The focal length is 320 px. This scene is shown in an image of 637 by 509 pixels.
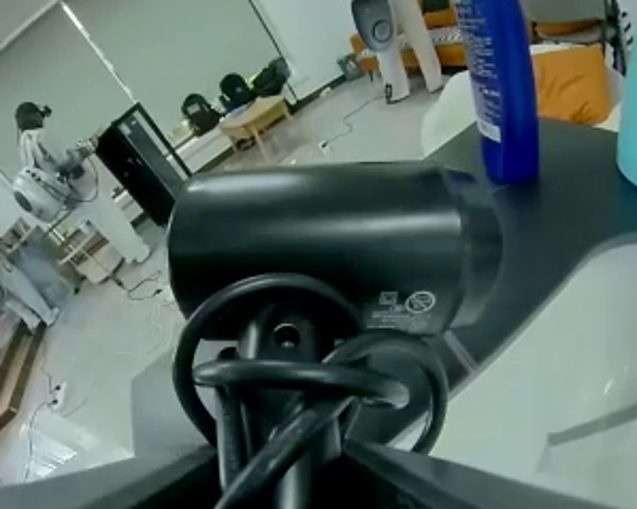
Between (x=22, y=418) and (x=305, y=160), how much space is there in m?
3.217

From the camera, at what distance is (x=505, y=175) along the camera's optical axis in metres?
0.223

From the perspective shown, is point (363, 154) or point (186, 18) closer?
point (363, 154)

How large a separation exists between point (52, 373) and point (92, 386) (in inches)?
31.42

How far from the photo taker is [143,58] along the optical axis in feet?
10.289

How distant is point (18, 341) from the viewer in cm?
257.4

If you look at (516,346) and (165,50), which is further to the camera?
(165,50)

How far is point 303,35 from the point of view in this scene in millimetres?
3643

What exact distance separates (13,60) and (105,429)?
4090mm

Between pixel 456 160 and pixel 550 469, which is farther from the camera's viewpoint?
pixel 456 160

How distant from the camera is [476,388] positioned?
155mm

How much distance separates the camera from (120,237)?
2612mm

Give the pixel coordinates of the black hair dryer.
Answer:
[324, 252]

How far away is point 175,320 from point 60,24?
3.714 meters

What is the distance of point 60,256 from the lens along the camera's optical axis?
3.048m

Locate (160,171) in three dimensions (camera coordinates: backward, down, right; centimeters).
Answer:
(-283.7, -83.0, -149.9)

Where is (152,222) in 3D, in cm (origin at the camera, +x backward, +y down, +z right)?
(-351.9, -41.2, -197.2)

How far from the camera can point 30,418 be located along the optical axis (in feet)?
5.618
